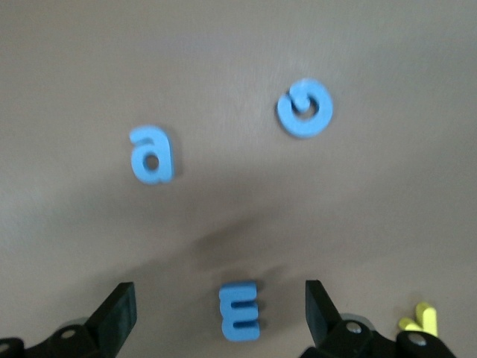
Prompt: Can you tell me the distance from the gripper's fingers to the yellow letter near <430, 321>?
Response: around 5.5 in

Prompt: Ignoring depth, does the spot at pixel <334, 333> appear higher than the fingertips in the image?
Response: no

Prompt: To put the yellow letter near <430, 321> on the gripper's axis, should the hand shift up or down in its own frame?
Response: down

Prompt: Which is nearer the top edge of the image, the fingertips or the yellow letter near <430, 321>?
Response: the fingertips

